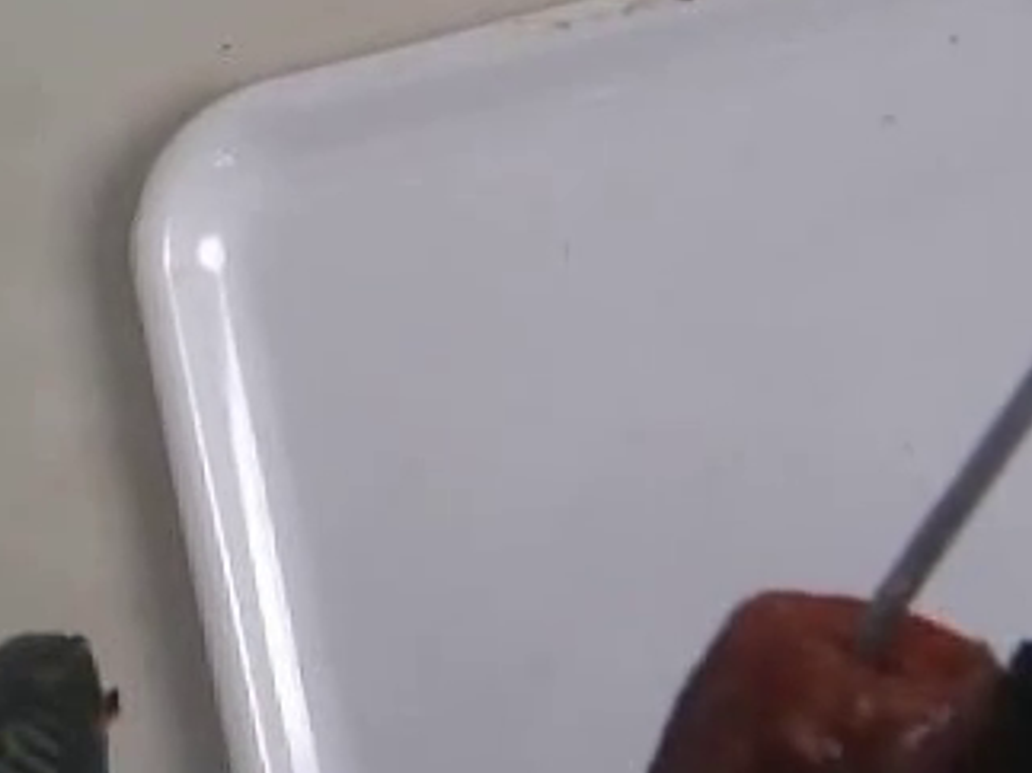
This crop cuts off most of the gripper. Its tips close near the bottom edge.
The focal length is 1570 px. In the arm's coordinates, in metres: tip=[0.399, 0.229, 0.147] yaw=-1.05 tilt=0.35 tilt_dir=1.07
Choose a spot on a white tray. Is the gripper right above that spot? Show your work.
White tray: pixel (586, 324)
Going straight down, the gripper lands at: (707, 450)
Gap right in the image ≈ -0.022 m
Gap up in the image ≈ 0.022 m
Image right, in the arm's axes = (cos(yaw), sin(yaw)) = (cos(-1.05), sin(-1.05)) = (0.498, -0.867)
Image up, in the arm's axes = (-sin(yaw), cos(yaw)) = (0.867, 0.498)
Move = gap right · image right + gap up · image up = -0.022 · (0.498, -0.867) + 0.022 · (0.867, 0.498) = (0.008, 0.030) m
Target = tip + move = (0.399, 0.229) + (0.008, 0.030) = (0.407, 0.259) m
Length of the move = √(0.008² + 0.030²) = 0.031 m
Lined up (within 0.02 m)? 0.031 ≥ 0.02, so no
